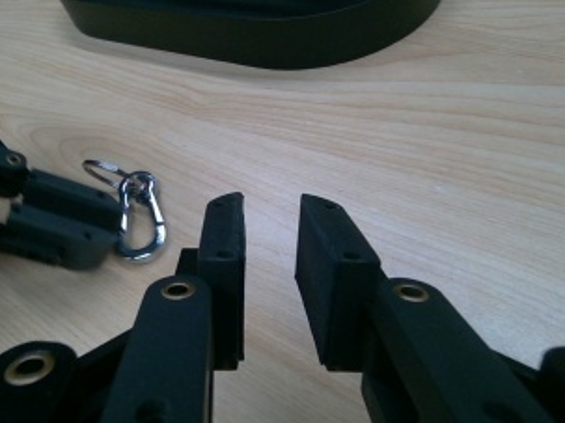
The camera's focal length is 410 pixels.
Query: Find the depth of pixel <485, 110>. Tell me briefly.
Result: The range from the camera to pixel <485, 110> is 18.7 cm.
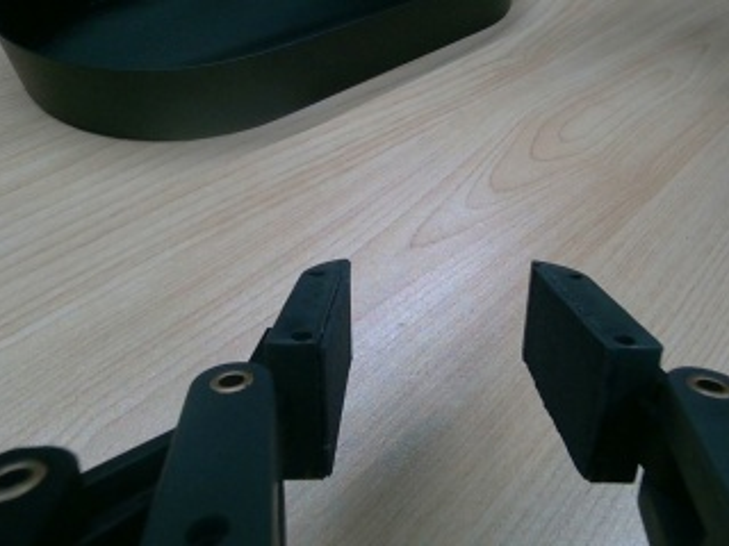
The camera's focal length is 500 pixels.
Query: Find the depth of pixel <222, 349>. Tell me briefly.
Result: The range from the camera to pixel <222, 349> is 14.7 cm.
